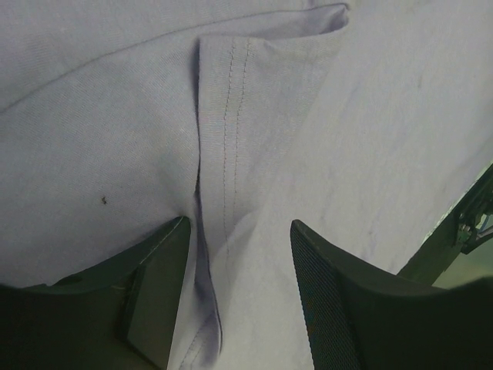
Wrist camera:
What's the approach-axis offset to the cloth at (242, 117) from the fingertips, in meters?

0.032 m.

